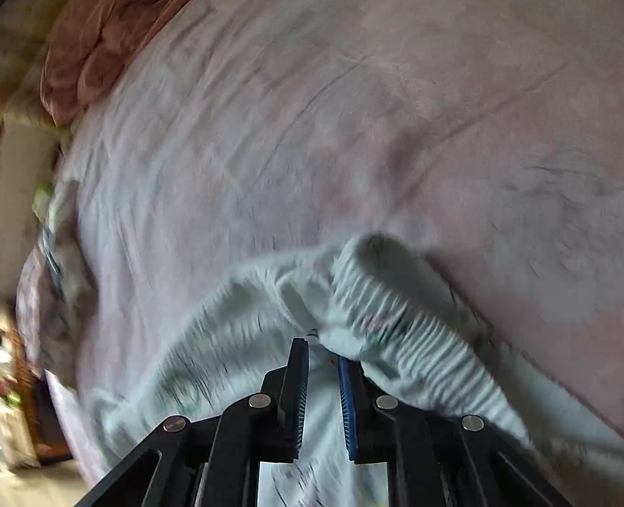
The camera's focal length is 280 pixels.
Q1. What's the distance to the elastic waistband located at <414, 324> from the camera position? Roughly is fine.
A1. 9 cm

Q2. From the camera's point of view, is the surface at <436, 305> or the surface at <90, 318> farther away?
A2. the surface at <90, 318>

Q3. Please report the distance between the lens and the surface at <421, 208>. Roughly is fine.
A3. 11 cm

Q4. Depth ordering question: the surface at <93, 249> in front of the surface at <485, 304> relative to the camera?
A4. no

Q5. Quick check: how far is the elastic waistband located at <414, 324> from the surface at <485, 304>? Roughly is fine.
A5. 3 cm

Q6. Compute the depth of the surface at <191, 212> in camera coordinates. Roughly is fine.
A6. 21 cm

Q7. How far is the surface at <313, 146> from me, looking through this camera? Roughly is fine.
A7. 15 cm

